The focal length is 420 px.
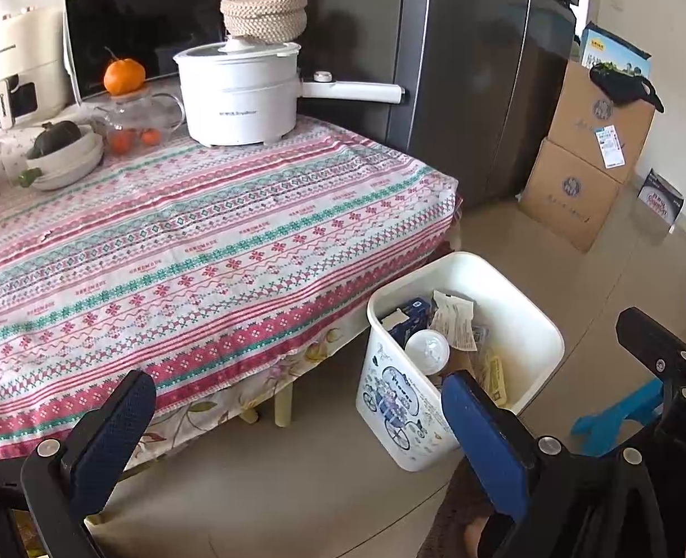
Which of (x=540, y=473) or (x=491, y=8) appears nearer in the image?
(x=540, y=473)

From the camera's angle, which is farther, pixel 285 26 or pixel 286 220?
pixel 285 26

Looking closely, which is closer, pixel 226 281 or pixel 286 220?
pixel 226 281

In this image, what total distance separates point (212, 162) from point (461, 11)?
59.1 centimetres

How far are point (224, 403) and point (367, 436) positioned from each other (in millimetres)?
325

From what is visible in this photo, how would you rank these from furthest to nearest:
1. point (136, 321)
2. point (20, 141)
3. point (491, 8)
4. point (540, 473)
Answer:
point (491, 8) > point (20, 141) > point (136, 321) > point (540, 473)

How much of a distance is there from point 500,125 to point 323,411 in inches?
34.75

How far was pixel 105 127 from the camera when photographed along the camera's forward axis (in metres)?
0.508

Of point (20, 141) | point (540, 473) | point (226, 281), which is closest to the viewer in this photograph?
point (540, 473)

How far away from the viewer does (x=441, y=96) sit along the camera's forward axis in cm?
65.4

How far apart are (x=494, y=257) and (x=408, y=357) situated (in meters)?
0.698

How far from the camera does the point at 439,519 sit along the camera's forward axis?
0.410m

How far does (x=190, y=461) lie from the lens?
1.576ft

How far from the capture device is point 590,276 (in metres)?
0.978

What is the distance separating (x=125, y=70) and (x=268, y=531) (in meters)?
0.813

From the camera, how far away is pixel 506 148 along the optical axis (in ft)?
3.163

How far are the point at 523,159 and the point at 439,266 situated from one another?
2.971 ft

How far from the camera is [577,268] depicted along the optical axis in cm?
99.6

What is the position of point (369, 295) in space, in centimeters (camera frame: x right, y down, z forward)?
(3.3, 2.0, 42.4)

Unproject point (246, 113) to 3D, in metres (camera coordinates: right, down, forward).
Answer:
(-0.157, -0.280, 0.522)

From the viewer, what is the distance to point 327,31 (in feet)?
2.394

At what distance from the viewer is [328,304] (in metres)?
0.366

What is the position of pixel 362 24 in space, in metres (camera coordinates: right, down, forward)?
(0.062, -0.568, 0.631)
